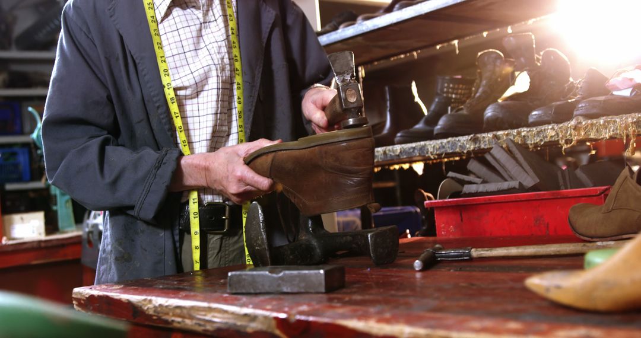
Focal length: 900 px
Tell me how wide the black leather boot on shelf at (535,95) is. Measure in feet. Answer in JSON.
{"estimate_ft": 0.3}
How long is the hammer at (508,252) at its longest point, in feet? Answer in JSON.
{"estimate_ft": 1.1}
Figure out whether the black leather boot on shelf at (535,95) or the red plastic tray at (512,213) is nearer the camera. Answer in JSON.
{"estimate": "red plastic tray"}
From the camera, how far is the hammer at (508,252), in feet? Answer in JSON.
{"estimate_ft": 4.5}
